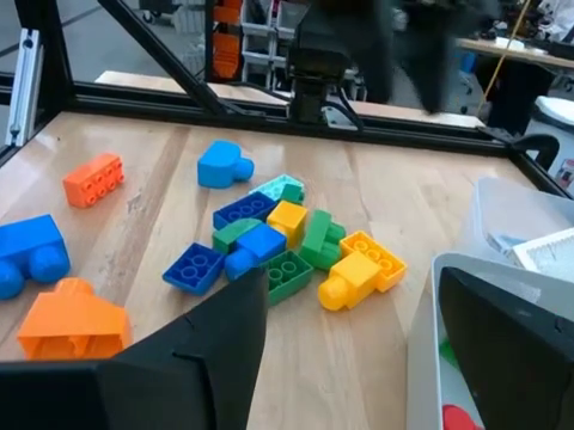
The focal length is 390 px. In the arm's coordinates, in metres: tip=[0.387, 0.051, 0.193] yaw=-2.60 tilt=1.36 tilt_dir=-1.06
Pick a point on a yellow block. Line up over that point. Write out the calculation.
Yellow block: pixel (348, 284)
Where the gripper would land: below the image
Gap right in the image ≈ 0.035 m
Gap up in the image ≈ 0.165 m
Image right, in the arm's axes = (cos(yaw), sin(yaw)) = (cos(-2.60), sin(-2.60)) = (-0.857, -0.516)
Image up, in the arm's axes = (-sin(yaw), cos(yaw)) = (0.516, -0.857)
Move = gap right × image right + gap up × image up = 0.035 × (-0.857, -0.516) + 0.165 × (0.516, -0.857) = (0.055, -0.159) m
Goal = tip + move = (0.387, 0.051) + (0.055, -0.159) = (0.442, -0.108) m
Distance to move = √(0.055² + (-0.159)²) = 0.168 m
Lined up to begin with (within 0.02 m)? 0.168 ≥ 0.02, so no
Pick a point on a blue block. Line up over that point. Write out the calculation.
Blue block: pixel (13, 252)
Where the gripper would land: below the image
Gap right in the image ≈ -0.229 m
Gap up in the image ≈ 0.151 m
Image right, in the arm's axes = (cos(yaw), sin(yaw)) = (cos(-2.60), sin(-2.60)) = (-0.857, -0.516)
Image up, in the arm's axes = (-sin(yaw), cos(yaw)) = (0.516, -0.857)
Move = gap right × image right + gap up × image up = -0.229 × (-0.857, -0.516) + 0.151 × (0.516, -0.857) = (0.274, -0.011) m
Goal = tip + move = (0.387, 0.051) + (0.274, -0.011) = (0.661, 0.040) m
Distance to move = √(0.274² + (-0.011)²) = 0.274 m
Lined up to begin with (within 0.02 m)? 0.274 ≥ 0.02, so no
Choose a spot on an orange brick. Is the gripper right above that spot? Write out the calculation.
Orange brick: pixel (96, 177)
Where the gripper would land: below the image
Gap right in the image ≈ -0.223 m
Gap up in the image ≈ 0.273 m
Image right, in the arm's axes = (cos(yaw), sin(yaw)) = (cos(-2.60), sin(-2.60)) = (-0.857, -0.516)
Image up, in the arm's axes = (-sin(yaw), cos(yaw)) = (0.516, -0.857)
Move = gap right × image right + gap up × image up = -0.223 × (-0.857, -0.516) + 0.273 × (0.516, -0.857) = (0.332, -0.119) m
Goal = tip + move = (0.387, 0.051) + (0.332, -0.119) = (0.719, -0.068) m
Distance to move = √(0.332² + (-0.119)²) = 0.353 m
Lined up (within 0.02 m)? 0.353 ≥ 0.02, so no
